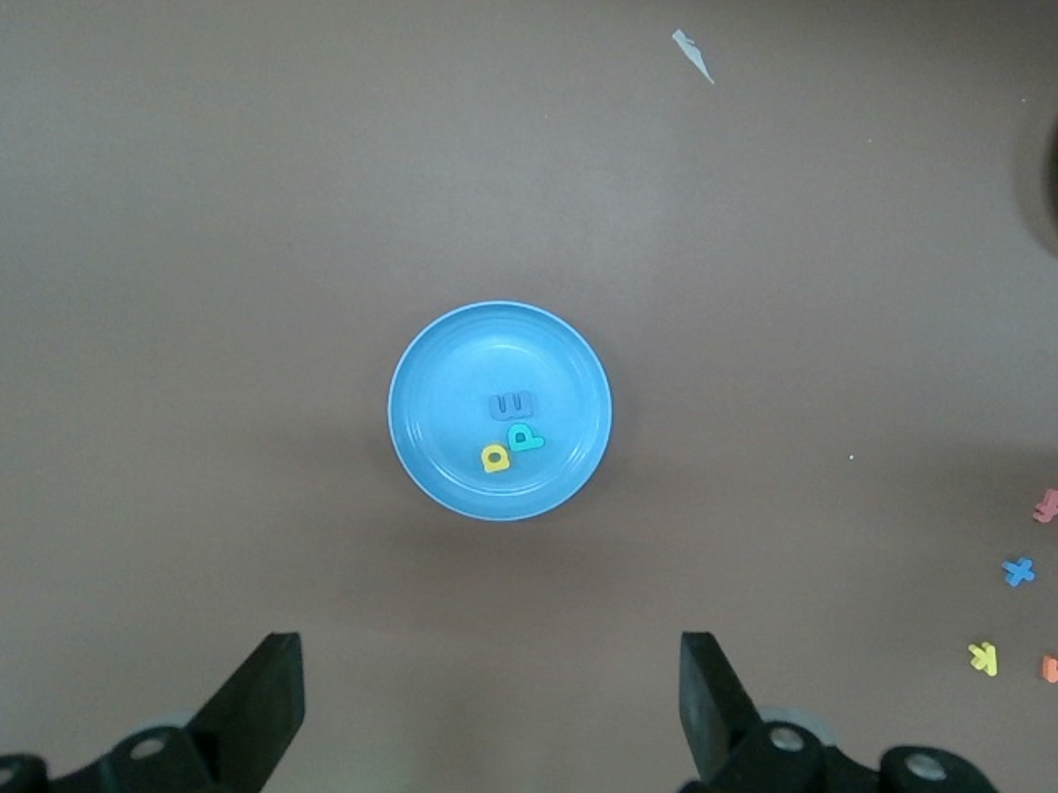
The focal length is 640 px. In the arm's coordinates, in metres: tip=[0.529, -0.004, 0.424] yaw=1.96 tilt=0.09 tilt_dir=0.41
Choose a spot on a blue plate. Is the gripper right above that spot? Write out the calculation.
Blue plate: pixel (501, 412)
Where the gripper would land: (521, 387)
Error right in the image ≈ -0.019 m
Error up in the image ≈ -0.022 m
Image right, in the arm's axes = (cos(yaw), sin(yaw)) = (cos(1.96), sin(1.96)) = (-0.379, 0.925)
Image up, in the arm's axes = (-sin(yaw), cos(yaw)) = (-0.925, -0.379)
Move = error right × image right + error up × image up = -0.019 × (-0.379, 0.925) + (-0.022) × (-0.925, -0.379) = (0.028, -0.009) m
Goal = tip + move = (0.529, -0.004) + (0.028, -0.009) = (0.557, -0.013) m
Length of the move = √(0.028² + (-0.009)²) = 0.029 m
Lined up (within 0.02 m)? 0.029 ≥ 0.02, so no
